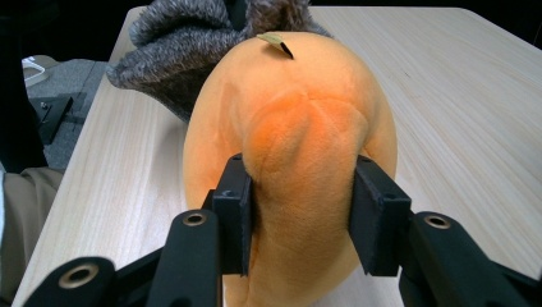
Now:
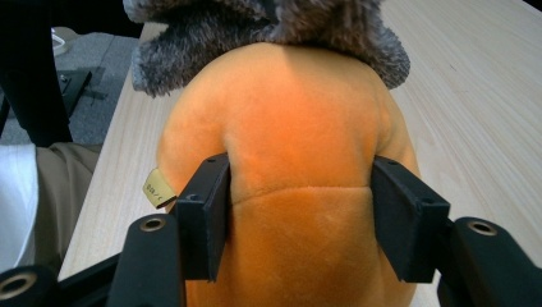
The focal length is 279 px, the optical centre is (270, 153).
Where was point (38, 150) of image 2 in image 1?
[7, 176]
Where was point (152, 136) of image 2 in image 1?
[116, 154]
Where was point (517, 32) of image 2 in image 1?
[466, 41]
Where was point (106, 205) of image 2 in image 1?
[68, 223]
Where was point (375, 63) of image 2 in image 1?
moved
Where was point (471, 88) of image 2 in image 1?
[424, 93]
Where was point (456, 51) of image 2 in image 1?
[411, 60]
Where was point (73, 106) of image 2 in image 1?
[54, 133]
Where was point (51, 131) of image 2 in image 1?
[25, 157]
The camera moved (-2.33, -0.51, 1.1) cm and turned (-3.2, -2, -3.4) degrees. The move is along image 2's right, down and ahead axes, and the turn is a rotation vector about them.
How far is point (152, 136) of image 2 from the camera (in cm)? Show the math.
In image 1: (116, 154)
Lens distortion: small
Corrected for the turn = (116, 154) rotated by (3.2, 2, 3.4) degrees = (129, 130)
Disparity in x = 129 - 152 = -23 px
Pixels from centre = 129 - 270 = -141 px
Depth = (focal length * move right - pixels from centre * move ahead) / disparity = (279 * (-2.33) - (-141) * 1.1) / (-23) = (-650.07 - (-155.1)) / (-23) = -494.97 / (-23) = 21.5 cm
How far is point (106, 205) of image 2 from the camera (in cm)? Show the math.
In image 1: (68, 223)
Lens distortion: small
Corrected for the turn = (68, 223) rotated by (3.2, 2, 3.4) degrees = (81, 194)
Disparity in x = 81 - 106 = -25 px
Pixels from centre = 81 - 270 = -189 px
Depth = (focal length * move right - pixels from centre * move ahead) / disparity = (279 * (-2.33) - (-189) * 1.1) / (-25) = (-650.07 - (-207.9)) / (-25) = -442.17 / (-25) = 17.7 cm
